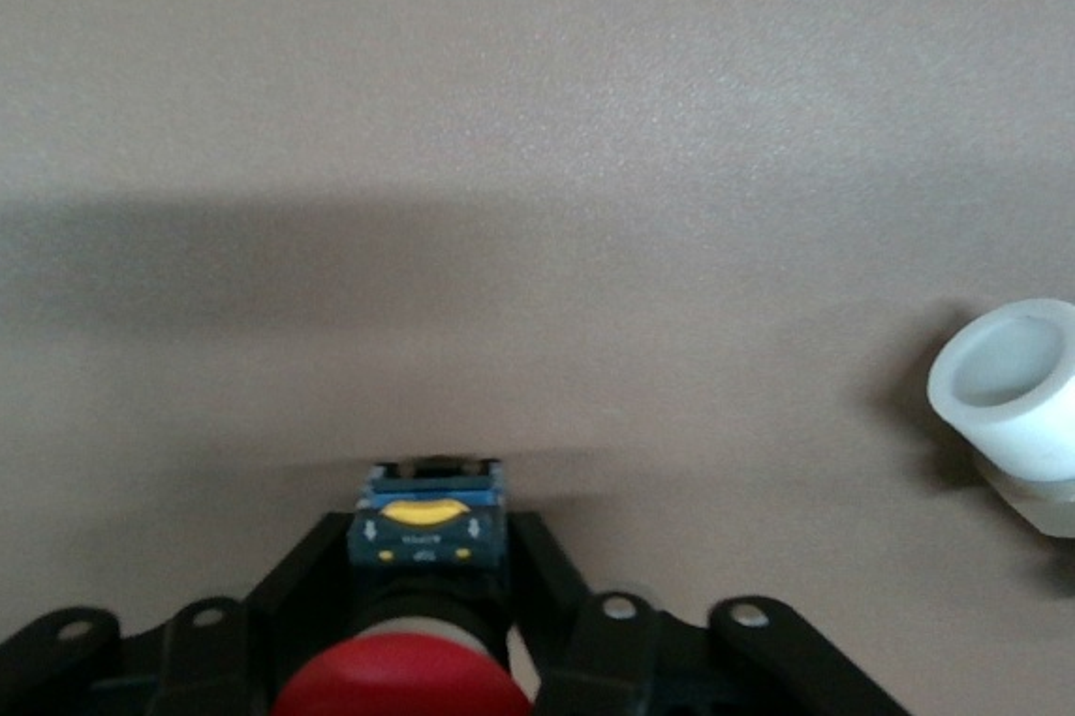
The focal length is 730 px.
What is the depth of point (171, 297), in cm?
16.3
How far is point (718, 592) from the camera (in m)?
0.179
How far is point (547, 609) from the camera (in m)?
0.124
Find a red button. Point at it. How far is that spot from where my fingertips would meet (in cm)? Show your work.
Where the fingertips would meet: pixel (433, 548), depth: about 16.4 cm
Red button: pixel (401, 690), depth: about 9.8 cm
Forward = object depth - fingertip depth = 9.8 - 16.4 = -6.6 cm
Right of the fingertips: about 0.0 cm
Down from the fingertips: about -0.6 cm
Straight-line distance = sqrt(forward^2 + right^2 + down^2) = sqrt((-6.6)^2 + 0.0^2 + (-0.6)^2) = 6.6 cm
